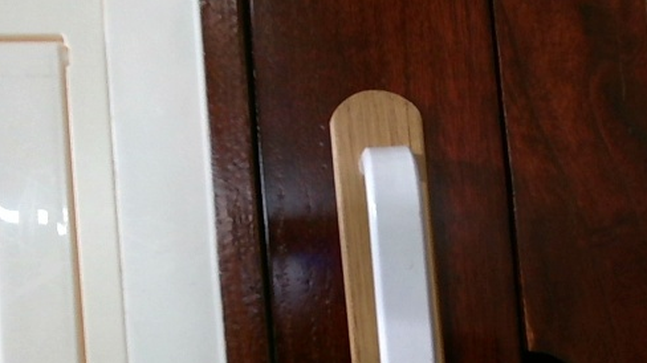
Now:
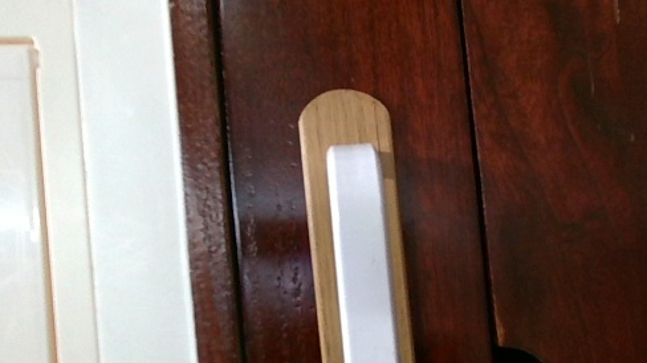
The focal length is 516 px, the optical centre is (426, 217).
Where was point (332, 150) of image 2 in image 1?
[368, 152]
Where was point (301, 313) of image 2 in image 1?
[331, 316]
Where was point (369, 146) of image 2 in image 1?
[405, 149]
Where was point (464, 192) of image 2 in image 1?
[495, 195]
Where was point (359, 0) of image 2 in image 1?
[391, 0]
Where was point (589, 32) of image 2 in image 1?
[620, 34]
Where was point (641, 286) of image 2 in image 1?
out of view
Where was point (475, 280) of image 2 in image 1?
[505, 284]
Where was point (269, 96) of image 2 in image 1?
[300, 96]
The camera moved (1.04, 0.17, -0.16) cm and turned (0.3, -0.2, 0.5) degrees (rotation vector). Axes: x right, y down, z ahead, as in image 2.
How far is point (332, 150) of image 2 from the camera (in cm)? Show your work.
In image 1: (368, 152)
Lens distortion: small
With the camera's turn undone = (368, 152) rotated by (-0.3, 0.2, -0.5) degrees = (369, 155)
Disparity in x = 369 − 332 = 37 px
Pixels from centre = 369 − 426 = -57 px
Depth = (focal length × move right − pixels from centre × move ahead) / disparity = (516 × 1.04 − (-57) × (-0.16)) / 37 = (536.64 − 9.12) / 37 = 527.52 / 37 = 14.3 cm
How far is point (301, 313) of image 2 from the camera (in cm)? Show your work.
In image 1: (331, 316)
Lens distortion: small
With the camera's turn undone = (331, 316) rotated by (-0.3, 0.2, -0.5) degrees = (334, 320)
Disparity in x = 334 − 301 = 33 px
Pixels from centre = 334 − 426 = -92 px
Depth = (focal length × move right − pixels from centre × move ahead) / disparity = (516 × 1.04 − (-92) × (-0.16)) / 33 = (536.64 − 14.72) / 33 = 521.92 / 33 = 15.8 cm
